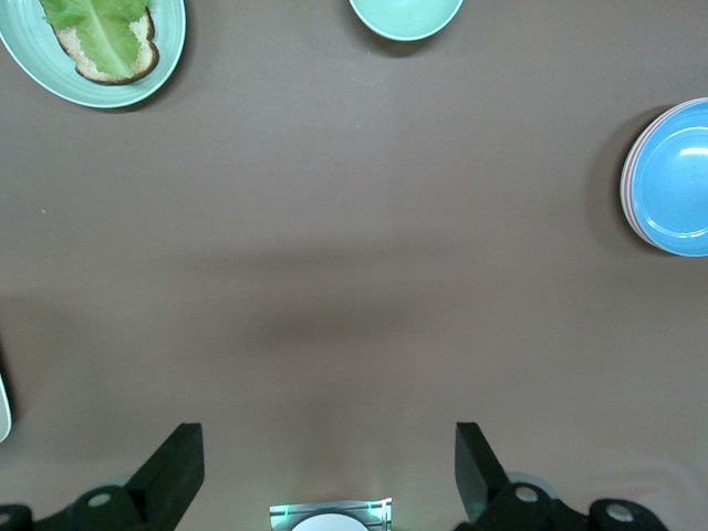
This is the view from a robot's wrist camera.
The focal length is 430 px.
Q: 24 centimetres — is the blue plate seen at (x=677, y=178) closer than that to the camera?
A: No
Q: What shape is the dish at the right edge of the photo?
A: It looks round, though the edge of the photo cuts part of it off.
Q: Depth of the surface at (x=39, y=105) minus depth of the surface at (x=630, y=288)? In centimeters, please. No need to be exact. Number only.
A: -12
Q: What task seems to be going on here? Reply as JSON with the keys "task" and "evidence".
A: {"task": "probably making a sandwich", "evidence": "a slice of bread topped with a green leaf sits on a plate, and the gripper is open over the table"}
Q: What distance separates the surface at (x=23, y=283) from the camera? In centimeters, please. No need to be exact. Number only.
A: 55
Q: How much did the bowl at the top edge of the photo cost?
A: The photo gives no sign of the bowl's price, so I can't tell.
